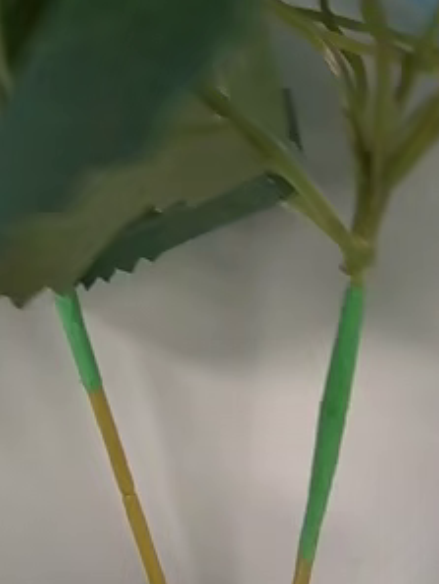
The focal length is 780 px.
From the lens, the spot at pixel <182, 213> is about 12.6cm away.
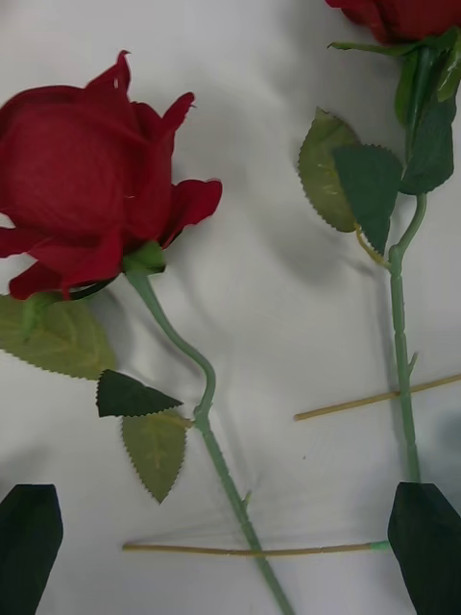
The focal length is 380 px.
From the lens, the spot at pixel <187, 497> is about 20.9cm away.
